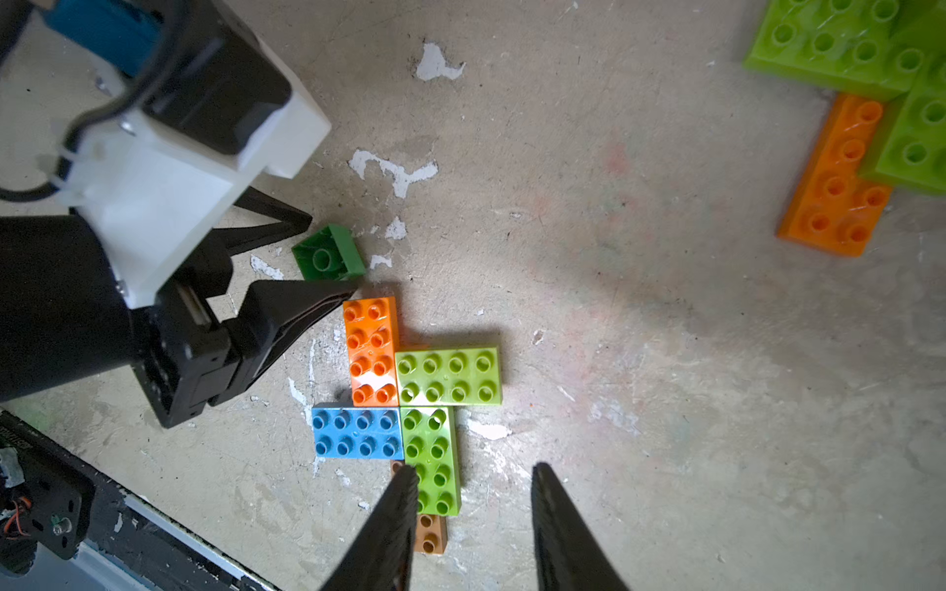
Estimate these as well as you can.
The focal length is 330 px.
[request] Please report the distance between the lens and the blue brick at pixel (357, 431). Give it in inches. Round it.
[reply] 8 inches
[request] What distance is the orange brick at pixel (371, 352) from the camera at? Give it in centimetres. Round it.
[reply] 21 centimetres
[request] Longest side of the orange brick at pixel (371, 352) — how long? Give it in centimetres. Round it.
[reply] 6 centimetres
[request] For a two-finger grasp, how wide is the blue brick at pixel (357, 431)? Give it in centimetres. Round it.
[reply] 3 centimetres
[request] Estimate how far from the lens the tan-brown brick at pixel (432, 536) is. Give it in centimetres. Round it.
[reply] 21 centimetres
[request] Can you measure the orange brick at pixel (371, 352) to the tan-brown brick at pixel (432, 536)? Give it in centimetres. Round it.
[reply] 12 centimetres
